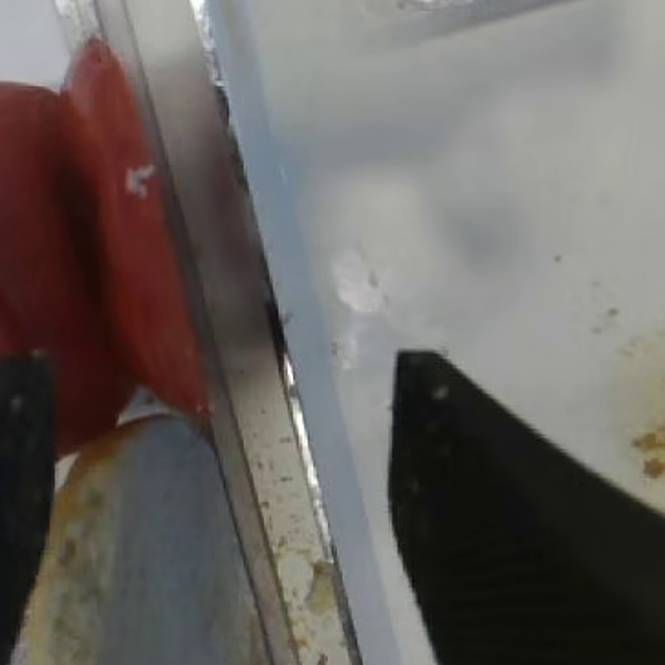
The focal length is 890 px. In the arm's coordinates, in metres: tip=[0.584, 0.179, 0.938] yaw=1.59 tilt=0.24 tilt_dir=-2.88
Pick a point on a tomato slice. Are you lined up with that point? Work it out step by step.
Tomato slice: pixel (151, 327)
Where the gripper would land: (241, 261)
Offset right in the image ≈ -0.016 m
Offset up in the image ≈ -0.002 m
Image right, in the arm's axes = (cos(yaw), sin(yaw)) = (cos(1.59), sin(1.59)) = (-0.019, 1.000)
Image up, in the arm's axes = (-sin(yaw), cos(yaw)) = (-1.000, -0.019)
Move = offset right × image right + offset up × image up = -0.016 × (-0.019, 1.000) + (-0.002) × (-1.000, -0.019) = (0.002, -0.016) m
Goal = tip + move = (0.584, 0.179) + (0.002, -0.016) = (0.586, 0.163) m
Distance to move = √(0.002² + (-0.016)²) = 0.016 m
Lined up (within 0.02 m)? 0.016 < 0.02, so yes
